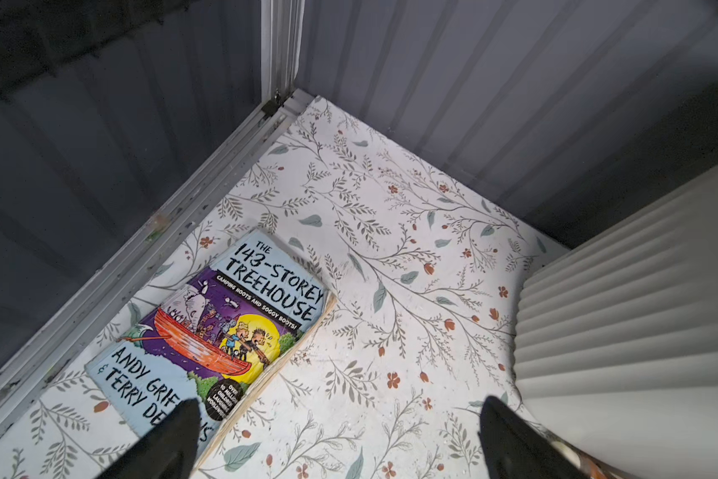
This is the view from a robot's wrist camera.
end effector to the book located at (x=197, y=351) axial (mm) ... 138
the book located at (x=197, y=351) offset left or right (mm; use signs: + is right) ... -130
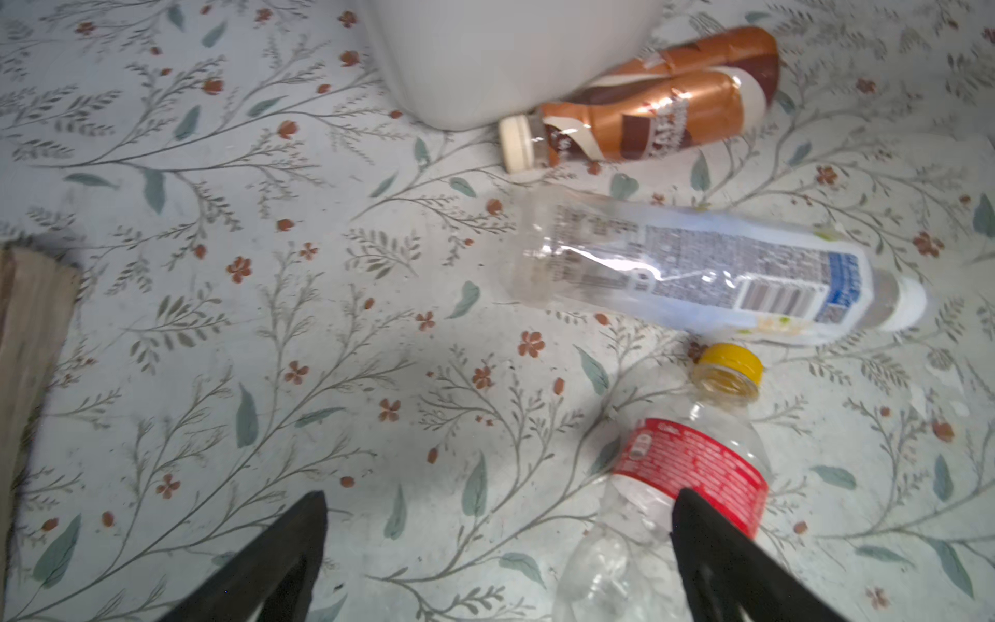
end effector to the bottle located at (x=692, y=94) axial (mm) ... 170
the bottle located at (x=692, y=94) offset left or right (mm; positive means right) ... 116
